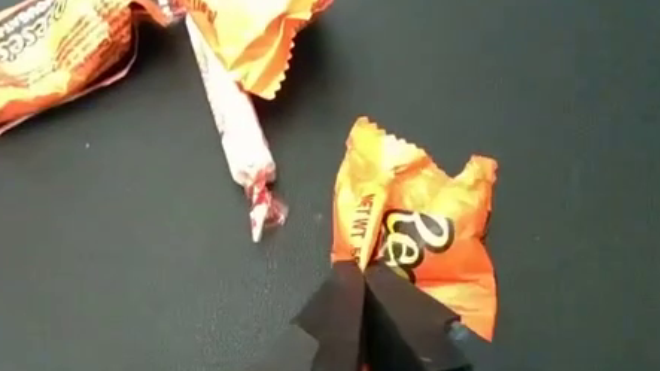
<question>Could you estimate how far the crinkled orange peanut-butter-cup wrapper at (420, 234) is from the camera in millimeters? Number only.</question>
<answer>110</answer>
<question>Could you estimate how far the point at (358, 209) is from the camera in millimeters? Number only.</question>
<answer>113</answer>
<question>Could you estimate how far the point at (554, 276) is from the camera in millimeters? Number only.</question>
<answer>127</answer>
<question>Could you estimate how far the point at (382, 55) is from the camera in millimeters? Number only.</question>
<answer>161</answer>
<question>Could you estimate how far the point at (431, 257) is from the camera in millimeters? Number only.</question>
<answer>108</answer>
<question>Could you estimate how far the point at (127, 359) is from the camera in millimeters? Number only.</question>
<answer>117</answer>
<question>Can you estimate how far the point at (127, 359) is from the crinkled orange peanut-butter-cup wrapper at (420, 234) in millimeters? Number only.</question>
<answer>78</answer>
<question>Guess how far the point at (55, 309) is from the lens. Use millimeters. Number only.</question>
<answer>122</answer>
